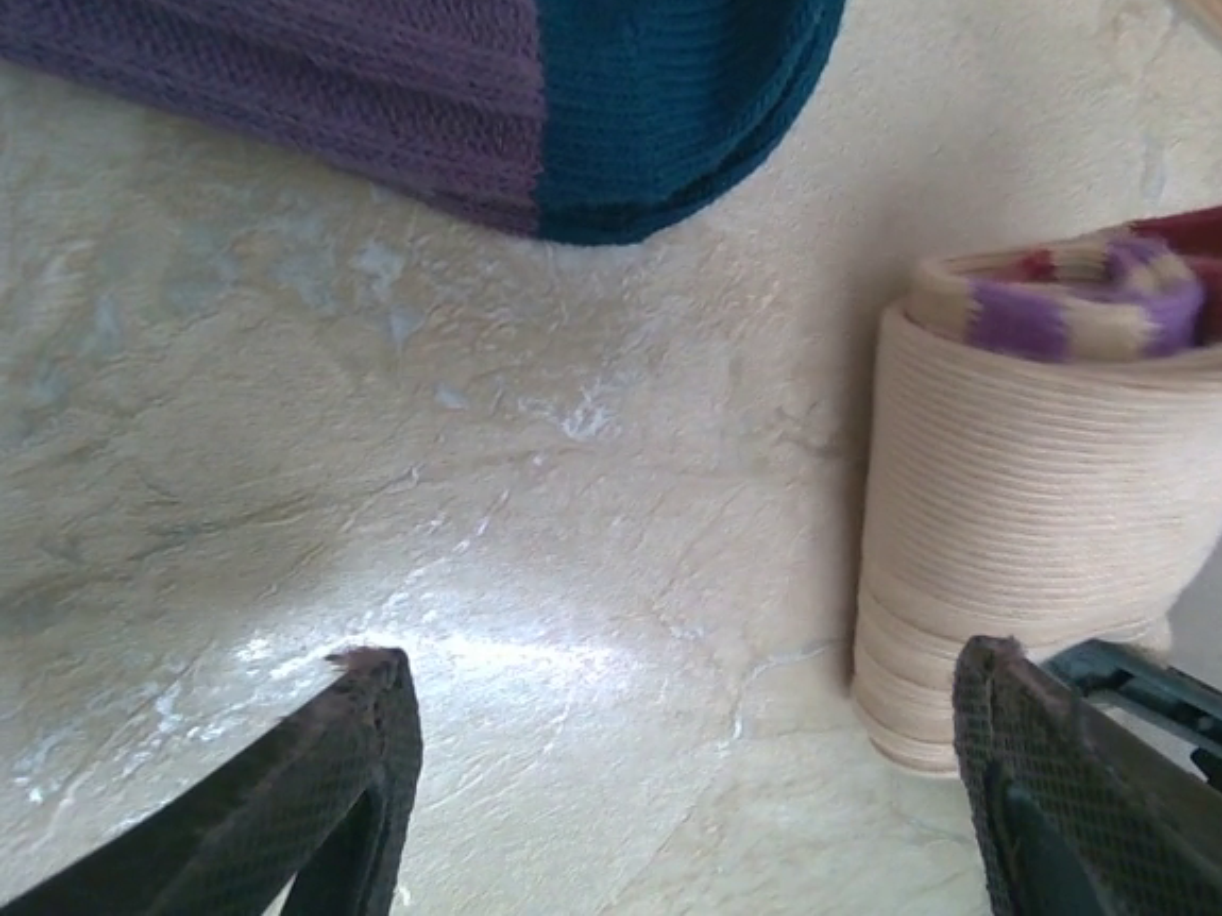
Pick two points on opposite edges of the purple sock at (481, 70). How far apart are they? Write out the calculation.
Physical size: about 8.8 cm
Endpoints: (45, 70), (821, 70)
Size in the image = 821 - 45 = 776 px
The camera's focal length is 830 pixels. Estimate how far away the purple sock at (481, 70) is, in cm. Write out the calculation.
Distance = focal length * physical size / size in the image = 830 * 8.8 / 776 = 9.4 cm
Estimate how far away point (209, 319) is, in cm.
10.0
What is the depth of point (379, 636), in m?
0.119
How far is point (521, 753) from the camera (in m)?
0.135
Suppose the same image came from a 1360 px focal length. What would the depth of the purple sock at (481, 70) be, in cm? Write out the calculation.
Distance = focal length * physical size / size in the image = 1360 * 8.8 / 776 = 15.4 cm
